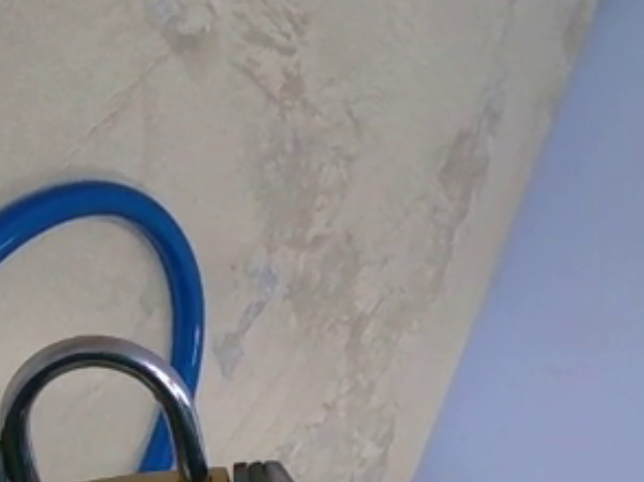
### From the viewpoint of this shot, is point column 31, row 480 under 60 mm away?
nope

### What's the z-distance of point column 62, row 387 from the camera (mm)? Tell me briefly.
Approximately 338 mm.

### What depth would a depth sensor at the camera report for point column 267, row 49 (mm)? Tell me briefly.
Roughly 396 mm.

### Which is farther from the spot the photo was taken from, point column 533, row 70 or point column 212, row 29? Answer in a sentence.
Point column 533, row 70 is farther.

### I'm trying to tell which is farther from the camera, point column 195, row 160 or point column 535, row 480. Answer in a sentence.
The farther one is point column 535, row 480.

